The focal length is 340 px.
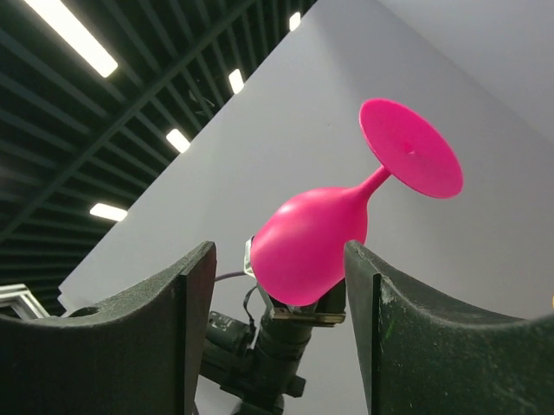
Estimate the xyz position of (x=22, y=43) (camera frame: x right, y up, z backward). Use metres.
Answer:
(-1.135, 0.737, -1.469)

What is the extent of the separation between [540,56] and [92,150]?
2.343 m

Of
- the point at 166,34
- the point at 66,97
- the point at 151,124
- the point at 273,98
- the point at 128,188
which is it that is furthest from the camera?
the point at 128,188

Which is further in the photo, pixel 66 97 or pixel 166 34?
pixel 166 34

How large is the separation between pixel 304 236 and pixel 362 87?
1.964ft

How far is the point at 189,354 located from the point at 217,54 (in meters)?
2.660

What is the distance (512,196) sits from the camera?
2.308 feet

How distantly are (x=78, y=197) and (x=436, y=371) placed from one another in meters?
2.914

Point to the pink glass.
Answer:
(325, 238)

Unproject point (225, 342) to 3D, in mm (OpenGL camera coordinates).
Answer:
(-63, -145, -375)

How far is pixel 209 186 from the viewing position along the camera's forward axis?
2.578 feet

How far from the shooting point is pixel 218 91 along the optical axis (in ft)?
9.350

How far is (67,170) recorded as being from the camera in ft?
7.141

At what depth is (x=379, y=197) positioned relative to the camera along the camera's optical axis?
733 millimetres

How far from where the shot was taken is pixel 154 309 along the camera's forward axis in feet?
0.260

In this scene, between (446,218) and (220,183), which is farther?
(220,183)

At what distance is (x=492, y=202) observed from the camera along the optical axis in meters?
0.706

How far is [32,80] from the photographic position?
5.324 feet
